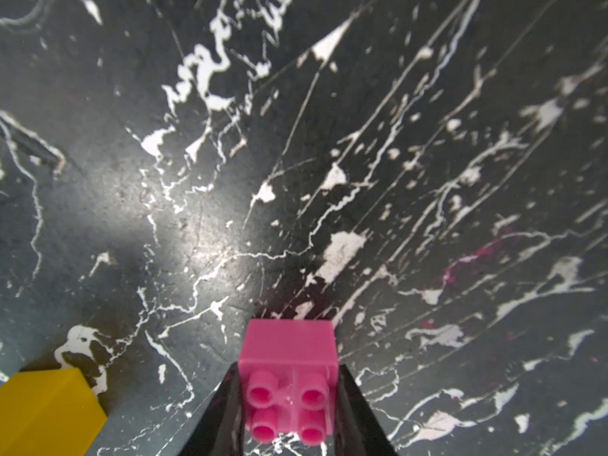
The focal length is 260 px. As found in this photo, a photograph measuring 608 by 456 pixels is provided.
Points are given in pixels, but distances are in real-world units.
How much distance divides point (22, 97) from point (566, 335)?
0.646ft

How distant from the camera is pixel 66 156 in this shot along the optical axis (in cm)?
7.7

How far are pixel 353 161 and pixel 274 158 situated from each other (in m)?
0.024

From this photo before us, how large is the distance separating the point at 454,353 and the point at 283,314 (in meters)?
0.069

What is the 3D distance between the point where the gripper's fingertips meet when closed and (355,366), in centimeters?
2.7

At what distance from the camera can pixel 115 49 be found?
6.8 cm

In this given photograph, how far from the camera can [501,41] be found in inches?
2.69

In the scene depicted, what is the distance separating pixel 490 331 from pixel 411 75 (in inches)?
3.54

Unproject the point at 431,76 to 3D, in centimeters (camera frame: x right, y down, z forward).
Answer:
(3.4, -3.8, 7.1)

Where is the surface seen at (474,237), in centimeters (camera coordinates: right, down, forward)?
(5.6, 0.3, 8.6)

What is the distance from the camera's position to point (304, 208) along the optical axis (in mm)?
83

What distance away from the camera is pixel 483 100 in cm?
7.3

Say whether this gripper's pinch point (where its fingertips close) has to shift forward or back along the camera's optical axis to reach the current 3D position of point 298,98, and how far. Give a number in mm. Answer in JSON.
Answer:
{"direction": "back", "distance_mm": 22}

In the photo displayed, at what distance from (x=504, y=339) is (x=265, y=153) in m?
0.109

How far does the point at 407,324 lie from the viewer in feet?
0.322

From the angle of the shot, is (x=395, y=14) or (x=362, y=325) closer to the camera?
(x=395, y=14)

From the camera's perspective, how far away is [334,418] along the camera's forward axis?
0.086 meters

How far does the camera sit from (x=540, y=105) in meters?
0.073

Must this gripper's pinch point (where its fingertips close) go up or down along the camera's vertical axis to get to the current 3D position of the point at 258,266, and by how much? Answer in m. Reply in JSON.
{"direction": "up", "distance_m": 0.039}

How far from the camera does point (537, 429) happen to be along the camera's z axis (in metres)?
0.117

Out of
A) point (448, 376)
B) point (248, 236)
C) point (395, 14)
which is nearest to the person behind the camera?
point (395, 14)

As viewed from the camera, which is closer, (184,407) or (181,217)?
(181,217)

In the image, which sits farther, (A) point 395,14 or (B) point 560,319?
(B) point 560,319

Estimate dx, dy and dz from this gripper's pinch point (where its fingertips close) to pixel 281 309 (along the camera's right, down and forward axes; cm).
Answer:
(-0.5, -2.3, 0.2)

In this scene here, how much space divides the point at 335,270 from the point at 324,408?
43 mm

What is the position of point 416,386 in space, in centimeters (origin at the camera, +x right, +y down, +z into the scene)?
(4.7, 6.2, 10.9)

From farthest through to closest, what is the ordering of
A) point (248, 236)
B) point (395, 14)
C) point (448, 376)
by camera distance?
point (448, 376) > point (248, 236) > point (395, 14)
